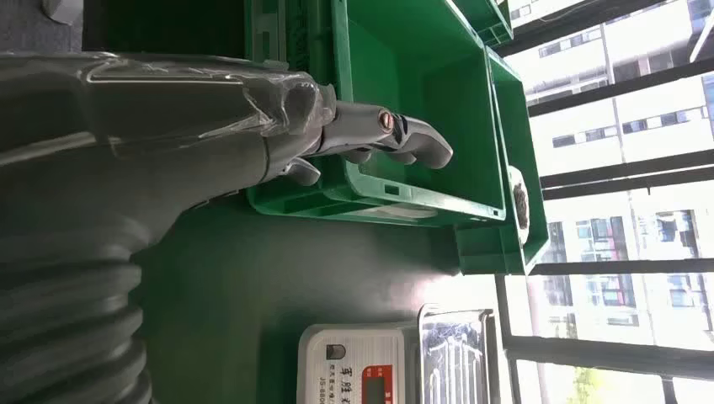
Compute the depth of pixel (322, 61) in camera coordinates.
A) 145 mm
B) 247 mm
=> B) 247 mm
